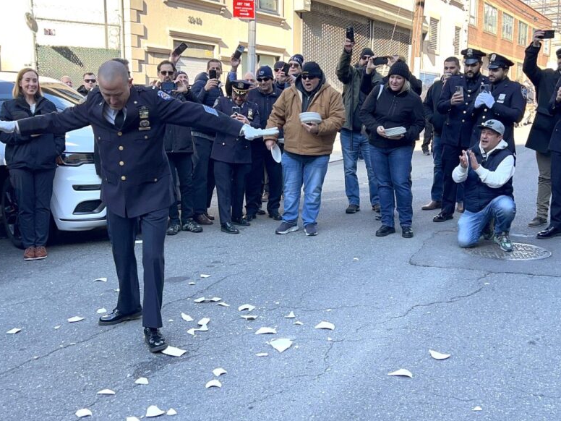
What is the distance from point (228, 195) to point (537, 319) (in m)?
4.22

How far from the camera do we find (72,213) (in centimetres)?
702

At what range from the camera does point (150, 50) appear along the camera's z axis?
1670cm

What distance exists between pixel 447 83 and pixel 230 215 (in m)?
3.14

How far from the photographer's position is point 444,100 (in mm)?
8300

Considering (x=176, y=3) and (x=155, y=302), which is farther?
(x=176, y=3)

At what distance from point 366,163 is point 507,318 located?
5.06 meters

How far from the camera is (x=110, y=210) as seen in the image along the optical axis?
458cm

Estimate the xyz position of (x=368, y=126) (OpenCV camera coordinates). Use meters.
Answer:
(1.01, -0.96, 7.76)

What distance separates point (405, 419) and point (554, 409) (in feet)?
2.60

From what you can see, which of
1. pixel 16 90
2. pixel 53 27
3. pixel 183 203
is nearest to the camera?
pixel 16 90

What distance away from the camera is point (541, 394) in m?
3.69

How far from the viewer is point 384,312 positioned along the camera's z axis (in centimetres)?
506

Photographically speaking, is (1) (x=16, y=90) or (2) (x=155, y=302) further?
(1) (x=16, y=90)

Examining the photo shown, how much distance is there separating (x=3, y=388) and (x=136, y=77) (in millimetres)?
13470

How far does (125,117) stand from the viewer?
4.29 m

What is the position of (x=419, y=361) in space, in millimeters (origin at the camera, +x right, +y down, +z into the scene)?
(850, 922, 4144)

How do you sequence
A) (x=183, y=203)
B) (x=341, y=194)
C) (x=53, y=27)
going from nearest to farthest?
(x=183, y=203) → (x=341, y=194) → (x=53, y=27)

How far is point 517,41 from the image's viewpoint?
52.1m

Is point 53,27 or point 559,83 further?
point 53,27

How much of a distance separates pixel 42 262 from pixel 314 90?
139 inches

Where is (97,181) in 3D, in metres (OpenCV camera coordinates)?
(-1.93, -0.30, 7.06)

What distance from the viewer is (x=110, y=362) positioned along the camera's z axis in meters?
4.22
